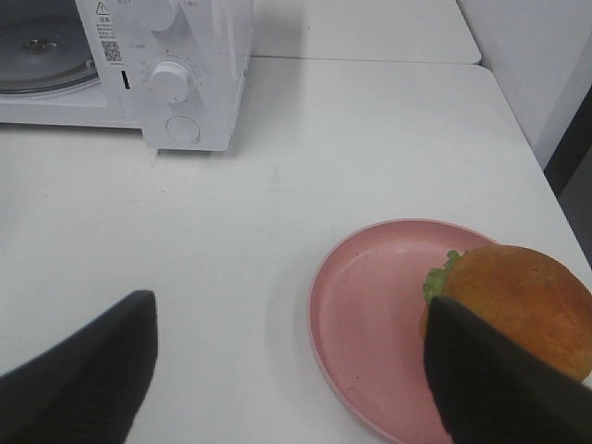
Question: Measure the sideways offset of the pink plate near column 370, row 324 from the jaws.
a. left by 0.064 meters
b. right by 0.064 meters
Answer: b

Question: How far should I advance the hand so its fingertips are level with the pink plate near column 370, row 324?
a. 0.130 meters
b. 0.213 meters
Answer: b

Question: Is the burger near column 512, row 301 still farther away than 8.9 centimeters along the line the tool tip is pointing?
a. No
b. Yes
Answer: b

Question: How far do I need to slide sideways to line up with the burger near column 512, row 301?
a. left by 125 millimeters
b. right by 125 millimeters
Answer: b

